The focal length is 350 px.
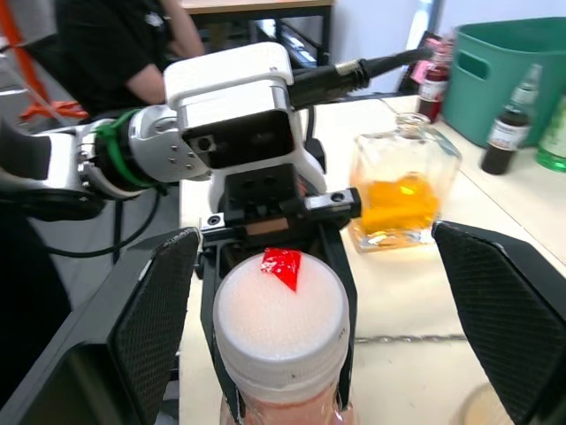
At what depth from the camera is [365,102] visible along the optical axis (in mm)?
695

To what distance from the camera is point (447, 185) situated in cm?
33.9

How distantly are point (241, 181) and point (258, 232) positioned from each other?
0.078 feet

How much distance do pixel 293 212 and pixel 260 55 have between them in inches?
2.42

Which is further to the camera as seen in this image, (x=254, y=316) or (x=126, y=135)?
(x=126, y=135)

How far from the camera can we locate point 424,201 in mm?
346

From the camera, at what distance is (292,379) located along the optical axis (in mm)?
83

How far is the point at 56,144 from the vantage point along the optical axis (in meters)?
0.270

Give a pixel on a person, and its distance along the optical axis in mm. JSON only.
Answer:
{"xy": [114, 44], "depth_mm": 893}

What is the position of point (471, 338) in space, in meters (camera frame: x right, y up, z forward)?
(0.046, -0.033, 0.085)

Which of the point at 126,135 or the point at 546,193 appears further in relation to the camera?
the point at 546,193

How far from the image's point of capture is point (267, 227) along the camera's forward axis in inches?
5.86

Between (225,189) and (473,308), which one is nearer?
(473,308)

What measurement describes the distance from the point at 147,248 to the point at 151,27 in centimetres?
116.4

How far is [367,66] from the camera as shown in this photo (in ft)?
0.488

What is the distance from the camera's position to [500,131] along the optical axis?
452mm

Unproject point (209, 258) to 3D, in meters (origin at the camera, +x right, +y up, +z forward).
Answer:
(-0.033, -0.023, 0.154)

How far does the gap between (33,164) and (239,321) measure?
25.6 cm
